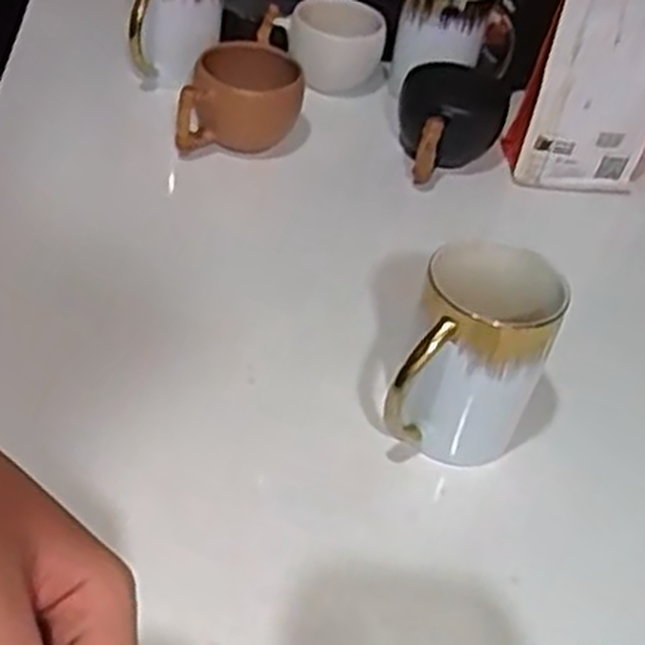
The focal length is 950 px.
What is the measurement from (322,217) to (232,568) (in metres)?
0.316

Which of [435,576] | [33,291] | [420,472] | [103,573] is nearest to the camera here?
[103,573]

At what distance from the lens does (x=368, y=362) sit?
57.8 centimetres

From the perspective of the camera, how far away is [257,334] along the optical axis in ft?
2.001

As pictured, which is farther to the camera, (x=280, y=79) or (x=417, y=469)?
(x=280, y=79)

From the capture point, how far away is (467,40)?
77.0cm

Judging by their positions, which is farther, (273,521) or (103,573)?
(273,521)

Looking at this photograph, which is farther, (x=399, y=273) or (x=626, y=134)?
(x=626, y=134)

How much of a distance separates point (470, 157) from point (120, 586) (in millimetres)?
526

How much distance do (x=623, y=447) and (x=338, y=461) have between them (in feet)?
0.930

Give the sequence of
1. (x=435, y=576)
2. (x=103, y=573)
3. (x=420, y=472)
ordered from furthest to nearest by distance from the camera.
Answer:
(x=420, y=472) > (x=435, y=576) > (x=103, y=573)

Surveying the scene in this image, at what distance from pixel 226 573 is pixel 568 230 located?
1.405 feet

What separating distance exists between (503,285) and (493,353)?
0.056 m

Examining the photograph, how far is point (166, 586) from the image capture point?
17.49 inches

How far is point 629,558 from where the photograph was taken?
67.4 centimetres

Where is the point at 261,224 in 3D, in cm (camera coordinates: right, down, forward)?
(-4.4, -7.1, 69.2)

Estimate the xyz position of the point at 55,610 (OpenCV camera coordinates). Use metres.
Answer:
(-0.085, 0.091, 0.297)

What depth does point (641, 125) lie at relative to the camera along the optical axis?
0.728 metres

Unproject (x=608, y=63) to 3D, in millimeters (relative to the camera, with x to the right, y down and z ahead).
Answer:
(212, -192, 713)

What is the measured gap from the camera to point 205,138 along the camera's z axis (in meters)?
0.711

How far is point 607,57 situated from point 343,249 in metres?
0.247

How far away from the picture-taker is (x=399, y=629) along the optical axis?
0.438 m

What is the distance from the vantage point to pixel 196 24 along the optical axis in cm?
74.9
